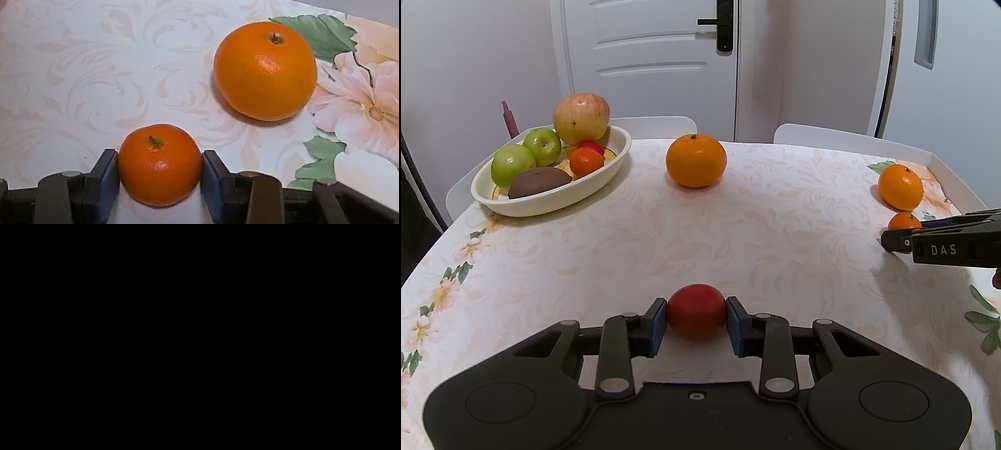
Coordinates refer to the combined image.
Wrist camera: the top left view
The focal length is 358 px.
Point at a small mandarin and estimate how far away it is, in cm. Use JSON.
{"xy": [159, 165], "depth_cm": 12.4}
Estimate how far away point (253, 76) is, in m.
0.176
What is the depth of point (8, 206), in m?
0.085
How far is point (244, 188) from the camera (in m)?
0.101
